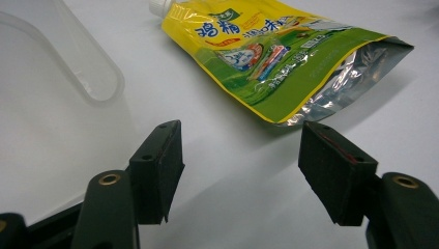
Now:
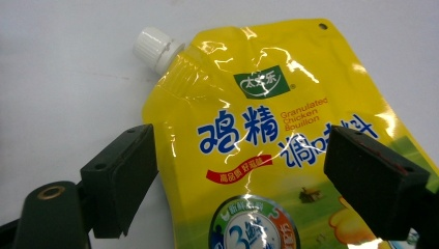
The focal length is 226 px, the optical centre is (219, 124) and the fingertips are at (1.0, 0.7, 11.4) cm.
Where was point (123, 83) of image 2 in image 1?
[145, 32]
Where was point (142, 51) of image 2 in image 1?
[153, 5]
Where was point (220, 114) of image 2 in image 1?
[204, 24]
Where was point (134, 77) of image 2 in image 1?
[150, 29]
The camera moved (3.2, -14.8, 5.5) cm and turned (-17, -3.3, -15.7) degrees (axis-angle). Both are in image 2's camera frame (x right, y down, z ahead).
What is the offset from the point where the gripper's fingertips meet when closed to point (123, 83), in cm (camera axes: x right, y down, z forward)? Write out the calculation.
In image 1: (145, 32)
Lens distortion: small
Corrected for the turn = (145, 32) rotated by (17, 3.3, 15.7) degrees = (188, -77)
Shift in y = -77 - 83 = -160 px
Pixels from centre = -77 - 124 = -201 px
Depth = (focal length × move down - pixels from centre × move ahead) / shift = (226 × (-14.8) - (-201) × 5.5) / (-160) = (-3344.8 - (-1105.5)) / (-160) = -2239.3 / (-160) = 14.0 cm
Right of the camera = (x - centre x) × depth / focal length = (123 - 219) × 14.0 / 226 = -5.9 cm
Down from the camera = (y - centre y) × depth / focal length = (83 - 124) × 14.0 / 226 = -2.5 cm
From the fingertips = (right, down, depth) - fingertips = (-5.9, -2.5, 14.0) - (1.0, 0.7, 11.4) = (-6.9, -3.2, 2.6) cm
If I closed now, would that point be between the fingertips? no
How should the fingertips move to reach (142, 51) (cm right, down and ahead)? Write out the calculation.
In image 1: (153, 5)
Lens distortion: small
Corrected for the turn = (153, 5) rotated by (17, 3.3, 15.7) degrees = (205, -114)
Shift in y = -114 - 51 = -165 px
Pixels from centre = -114 - 124 = -238 px
Depth = (focal length × move down - pixels from centre × move ahead) / shift = (226 × (-14.8) - (-238) × 5.5) / (-165) = (-3344.8 - (-1309)) / (-165) = -2035.8 / (-165) = 12.3 cm
Right of the camera = (x - centre x) × depth / focal length = (142 - 219) × 12.3 / 226 = -4.2 cm
Down from the camera = (y - centre y) × depth / focal length = (51 - 124) × 12.3 / 226 = -4.0 cm
From the fingertips = (right, down, depth) - fingertips = (-4.2, -4.0, 12.3) - (1.0, 0.7, 11.4) = (-5.2, -4.7, 0.9) cm
If I closed now, would that point be between the fingertips? no
